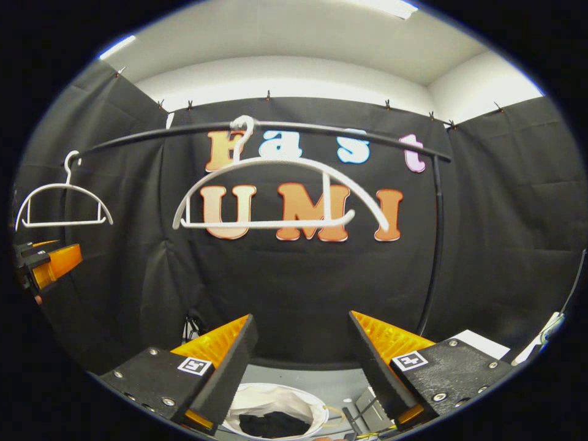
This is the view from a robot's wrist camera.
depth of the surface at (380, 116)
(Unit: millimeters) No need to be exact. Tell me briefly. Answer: 1101 mm.
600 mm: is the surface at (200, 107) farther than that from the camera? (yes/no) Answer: Yes
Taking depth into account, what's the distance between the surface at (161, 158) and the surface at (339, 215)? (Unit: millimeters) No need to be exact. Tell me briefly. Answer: Roughly 1241 mm in a straight line.
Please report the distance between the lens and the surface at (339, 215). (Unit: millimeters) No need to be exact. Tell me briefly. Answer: Somewhere near 1013 mm.
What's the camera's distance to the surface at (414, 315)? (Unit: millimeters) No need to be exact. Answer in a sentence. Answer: It's 1008 mm away.
